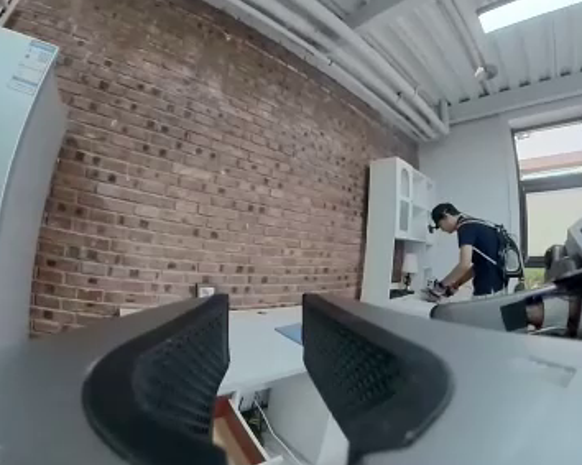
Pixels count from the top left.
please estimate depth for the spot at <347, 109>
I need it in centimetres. 195.0
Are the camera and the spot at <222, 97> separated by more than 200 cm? no
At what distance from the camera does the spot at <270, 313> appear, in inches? 55.7
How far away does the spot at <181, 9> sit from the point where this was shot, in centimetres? 95.9
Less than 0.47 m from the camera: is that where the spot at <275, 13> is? no
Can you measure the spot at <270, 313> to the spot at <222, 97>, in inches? 48.9
